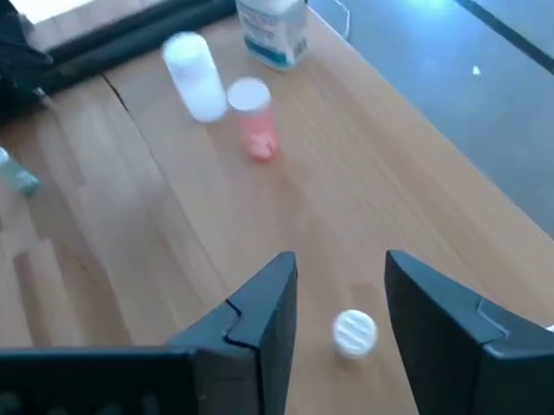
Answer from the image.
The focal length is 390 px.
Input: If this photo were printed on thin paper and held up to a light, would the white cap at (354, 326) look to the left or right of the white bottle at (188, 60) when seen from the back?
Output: left
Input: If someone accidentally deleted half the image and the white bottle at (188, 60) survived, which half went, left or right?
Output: right
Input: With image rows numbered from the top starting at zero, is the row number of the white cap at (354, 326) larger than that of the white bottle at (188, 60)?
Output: yes
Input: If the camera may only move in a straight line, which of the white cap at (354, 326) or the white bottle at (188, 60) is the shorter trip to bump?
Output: the white cap
